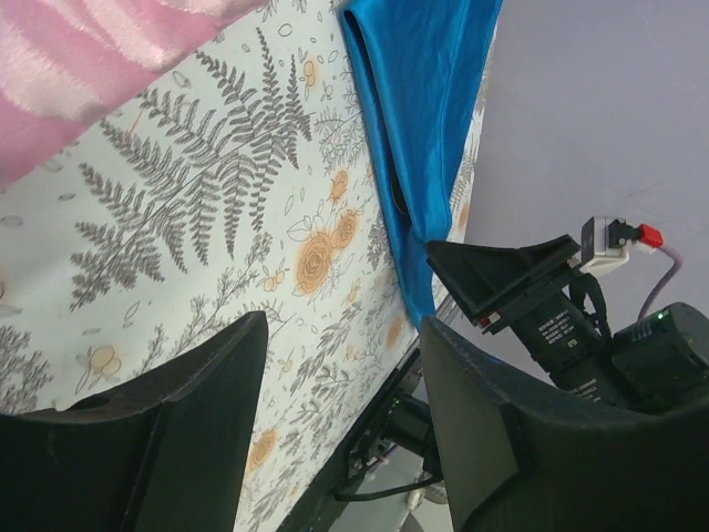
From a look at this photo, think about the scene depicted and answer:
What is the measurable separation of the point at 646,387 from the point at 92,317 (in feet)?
1.195

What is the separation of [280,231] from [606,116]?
46.4cm

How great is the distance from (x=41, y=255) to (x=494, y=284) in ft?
1.044

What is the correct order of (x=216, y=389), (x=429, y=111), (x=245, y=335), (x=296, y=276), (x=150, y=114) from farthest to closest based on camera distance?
(x=429, y=111) > (x=296, y=276) > (x=150, y=114) > (x=245, y=335) > (x=216, y=389)

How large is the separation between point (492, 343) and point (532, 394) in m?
0.736

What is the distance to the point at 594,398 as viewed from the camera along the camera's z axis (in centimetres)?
34.3

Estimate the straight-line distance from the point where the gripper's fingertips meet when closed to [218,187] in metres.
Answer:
0.101

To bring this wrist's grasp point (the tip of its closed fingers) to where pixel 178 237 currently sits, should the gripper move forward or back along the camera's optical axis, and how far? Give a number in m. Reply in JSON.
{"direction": "forward", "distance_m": 0.047}

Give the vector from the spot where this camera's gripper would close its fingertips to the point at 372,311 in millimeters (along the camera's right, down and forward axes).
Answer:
(27, 23, 273)

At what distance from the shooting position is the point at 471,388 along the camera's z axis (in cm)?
8.9

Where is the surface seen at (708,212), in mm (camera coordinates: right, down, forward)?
(431, -69, 510)

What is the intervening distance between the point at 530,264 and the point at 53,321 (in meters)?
0.329

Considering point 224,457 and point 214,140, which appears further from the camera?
point 214,140

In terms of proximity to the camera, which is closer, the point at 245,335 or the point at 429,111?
the point at 245,335

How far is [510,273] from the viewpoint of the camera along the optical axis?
36.4cm

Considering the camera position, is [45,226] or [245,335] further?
[45,226]

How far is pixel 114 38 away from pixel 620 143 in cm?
56.9

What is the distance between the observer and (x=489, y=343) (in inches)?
30.54

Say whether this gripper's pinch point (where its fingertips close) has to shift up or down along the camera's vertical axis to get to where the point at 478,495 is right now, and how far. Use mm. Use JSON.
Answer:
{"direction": "down", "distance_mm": 26}

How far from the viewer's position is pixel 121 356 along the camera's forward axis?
188 millimetres

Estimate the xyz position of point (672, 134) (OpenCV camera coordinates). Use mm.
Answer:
(375, -155, 492)

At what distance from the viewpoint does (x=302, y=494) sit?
1.337ft

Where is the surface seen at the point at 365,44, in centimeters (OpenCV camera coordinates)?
(1.2, -13.9, 26.6)

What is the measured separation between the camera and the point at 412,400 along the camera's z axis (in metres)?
0.544

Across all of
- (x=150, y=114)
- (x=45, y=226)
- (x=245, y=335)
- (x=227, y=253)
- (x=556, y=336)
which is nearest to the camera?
(x=245, y=335)

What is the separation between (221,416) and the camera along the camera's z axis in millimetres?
97

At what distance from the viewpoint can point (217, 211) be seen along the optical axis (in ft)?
0.695
